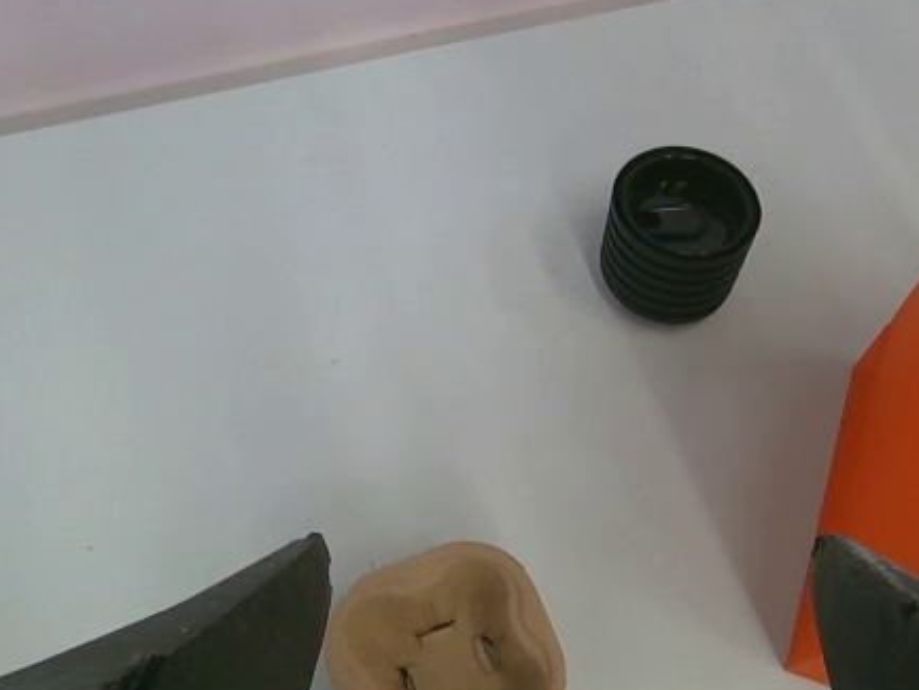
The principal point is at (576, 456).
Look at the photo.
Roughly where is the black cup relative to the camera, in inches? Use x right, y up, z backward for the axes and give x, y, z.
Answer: (2.6, 5.8, -20.2)
